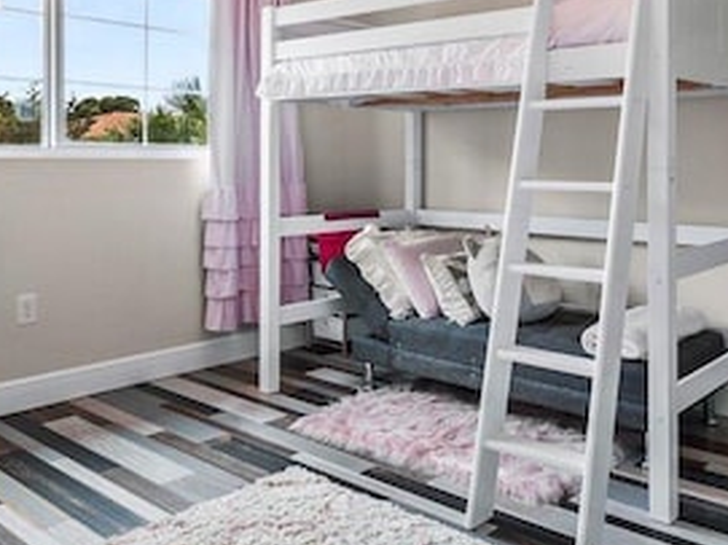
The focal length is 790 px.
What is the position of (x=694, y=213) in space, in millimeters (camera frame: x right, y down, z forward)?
(1377, -251, 3164)

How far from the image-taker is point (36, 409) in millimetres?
3521

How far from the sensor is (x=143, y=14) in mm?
3706

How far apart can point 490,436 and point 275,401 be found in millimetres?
1402

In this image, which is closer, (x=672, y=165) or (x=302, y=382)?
(x=672, y=165)

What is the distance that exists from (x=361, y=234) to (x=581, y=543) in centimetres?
189

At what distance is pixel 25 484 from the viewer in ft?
9.14

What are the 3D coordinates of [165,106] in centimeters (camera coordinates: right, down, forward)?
(-94, -82, 383)

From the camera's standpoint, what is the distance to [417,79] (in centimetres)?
277

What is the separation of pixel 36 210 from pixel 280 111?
116 cm

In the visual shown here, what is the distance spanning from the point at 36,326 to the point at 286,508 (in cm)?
161

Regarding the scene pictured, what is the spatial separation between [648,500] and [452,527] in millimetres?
627

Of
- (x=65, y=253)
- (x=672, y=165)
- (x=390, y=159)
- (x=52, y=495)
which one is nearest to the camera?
(x=672, y=165)

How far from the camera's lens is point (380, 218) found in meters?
4.14

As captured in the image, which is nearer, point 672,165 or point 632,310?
point 672,165

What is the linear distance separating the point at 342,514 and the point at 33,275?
71.3 inches

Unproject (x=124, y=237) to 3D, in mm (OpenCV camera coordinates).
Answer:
(-1073, -182, 3726)

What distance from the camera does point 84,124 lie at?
3.58 m

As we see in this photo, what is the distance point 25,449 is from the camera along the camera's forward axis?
3.08 m

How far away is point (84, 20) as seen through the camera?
11.5 feet

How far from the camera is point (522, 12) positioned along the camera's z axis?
2.48 meters

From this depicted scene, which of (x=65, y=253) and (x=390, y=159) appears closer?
(x=65, y=253)

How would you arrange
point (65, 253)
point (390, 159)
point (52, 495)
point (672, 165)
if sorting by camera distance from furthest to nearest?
point (390, 159)
point (65, 253)
point (52, 495)
point (672, 165)
